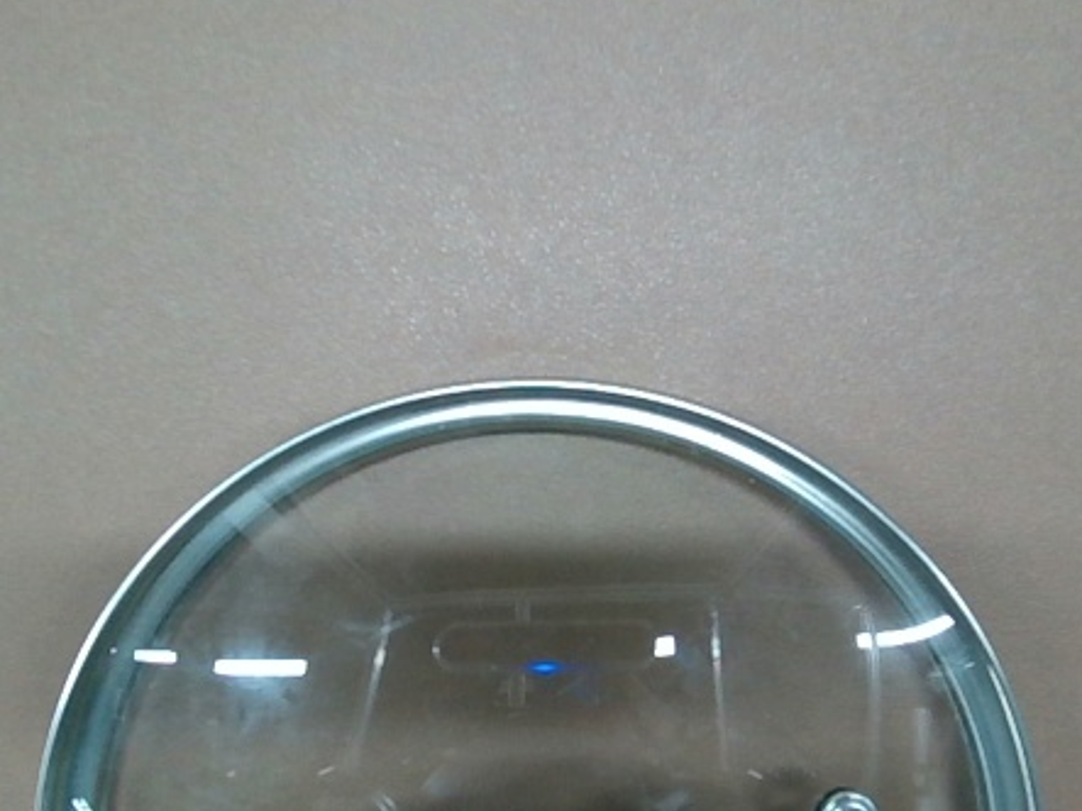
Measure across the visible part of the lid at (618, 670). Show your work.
Real span ≈ 16.6 cm
Opposite edges: (76, 665), (1001, 675)
Apparent span = √((1001 - 76)² + (675 - 665)²) = 925 px
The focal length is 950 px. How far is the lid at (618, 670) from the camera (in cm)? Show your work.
Distance from the camera = focal length · real span / apparent span = 950 · 16.6 / 925 = 17.0 cm
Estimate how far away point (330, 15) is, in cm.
15.8
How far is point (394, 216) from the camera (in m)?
0.161
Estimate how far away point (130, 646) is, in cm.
17.0
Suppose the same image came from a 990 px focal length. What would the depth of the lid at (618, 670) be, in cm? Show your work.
Distance from the camera = focal length · real span / apparent span = 990 · 16.6 / 925 = 17.8 cm
